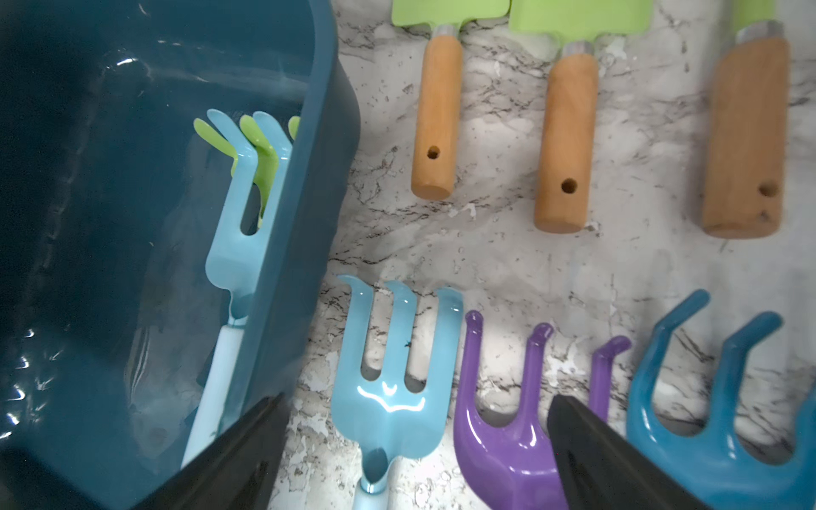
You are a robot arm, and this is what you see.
Q1. you need to point at the wooden handle at (440, 89) - up or down in your camera picture? Answer in JSON.
A1. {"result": "up"}

Q2. you need to point at the light blue hand rake at (395, 420) - up or down in your camera picture? Answer in JSON.
A2. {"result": "down"}

Q3. you need to point at the dark teal storage box at (114, 183) - up or down in your camera picture? Answer in JSON.
A3. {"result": "up"}

Q4. you need to point at the purple fork at (505, 457) - up or down in your camera picture? Answer in JSON.
A4. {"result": "down"}

